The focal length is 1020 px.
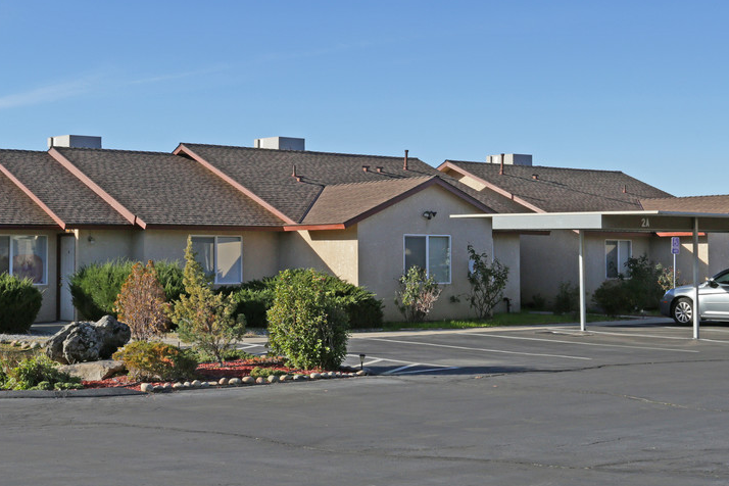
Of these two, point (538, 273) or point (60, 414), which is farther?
point (538, 273)

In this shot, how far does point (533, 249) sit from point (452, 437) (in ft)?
80.3

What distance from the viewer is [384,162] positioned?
36.7 metres

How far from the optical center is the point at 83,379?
15479 mm

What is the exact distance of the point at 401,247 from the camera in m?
27.1

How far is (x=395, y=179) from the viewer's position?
3276 centimetres

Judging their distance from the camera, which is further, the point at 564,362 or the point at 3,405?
the point at 564,362

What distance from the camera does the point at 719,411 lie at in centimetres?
1212

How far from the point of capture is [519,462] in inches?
360

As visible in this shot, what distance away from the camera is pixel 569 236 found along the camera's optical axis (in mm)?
33555

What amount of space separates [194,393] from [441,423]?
13.6ft

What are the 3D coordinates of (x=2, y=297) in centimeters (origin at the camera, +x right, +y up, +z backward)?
(-809, -122, -2279)

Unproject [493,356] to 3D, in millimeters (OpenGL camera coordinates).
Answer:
(2344, -2065, -18696)

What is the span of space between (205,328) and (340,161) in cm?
1936

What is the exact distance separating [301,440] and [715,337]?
50.9ft

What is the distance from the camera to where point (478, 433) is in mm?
10616

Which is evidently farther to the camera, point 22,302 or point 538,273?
point 538,273

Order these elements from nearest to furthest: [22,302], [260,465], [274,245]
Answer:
[260,465] < [22,302] < [274,245]

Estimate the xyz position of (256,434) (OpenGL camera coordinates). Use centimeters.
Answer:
(-111, -197, -1060)

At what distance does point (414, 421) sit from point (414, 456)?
6.81 feet

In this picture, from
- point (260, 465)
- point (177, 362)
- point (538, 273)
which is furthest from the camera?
point (538, 273)

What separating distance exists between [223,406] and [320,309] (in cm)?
374

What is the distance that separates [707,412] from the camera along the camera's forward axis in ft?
39.5
